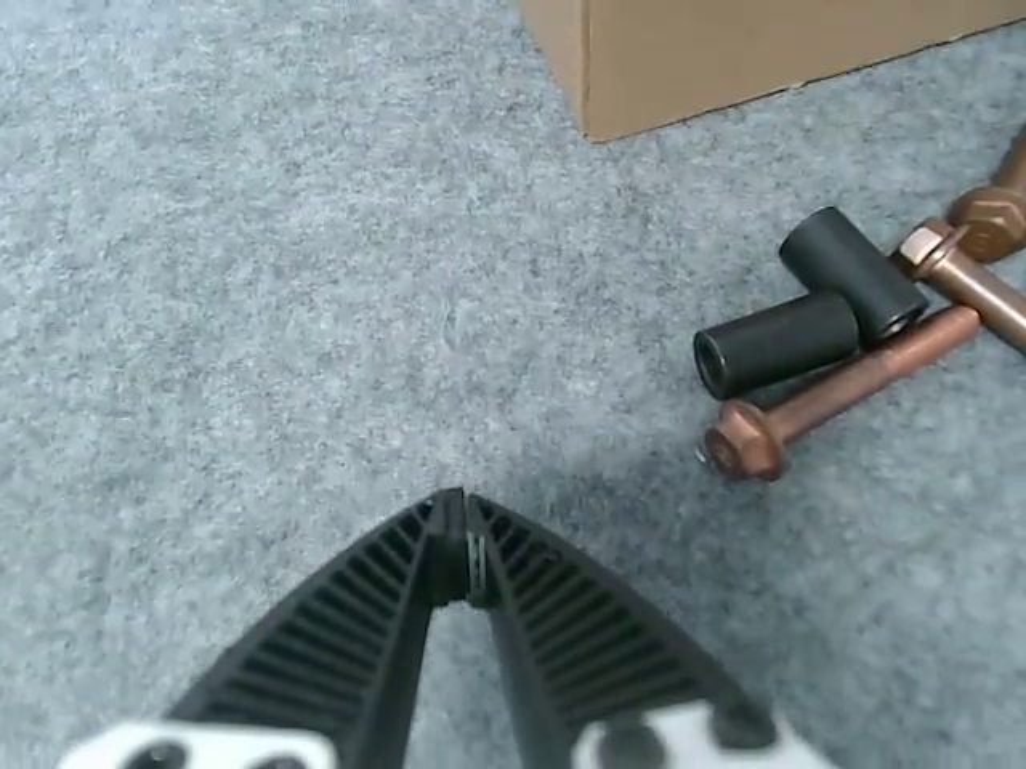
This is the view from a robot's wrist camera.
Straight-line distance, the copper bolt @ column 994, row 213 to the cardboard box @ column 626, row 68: 101 mm.
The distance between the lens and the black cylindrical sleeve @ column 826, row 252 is 180 mm.
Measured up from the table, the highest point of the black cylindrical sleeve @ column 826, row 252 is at 17 mm.
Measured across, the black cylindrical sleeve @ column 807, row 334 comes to 18 mm.
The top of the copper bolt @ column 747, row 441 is 18 mm above the table.
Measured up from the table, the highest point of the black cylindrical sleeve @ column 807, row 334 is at 18 mm.
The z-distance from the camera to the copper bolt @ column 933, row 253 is 178 mm.
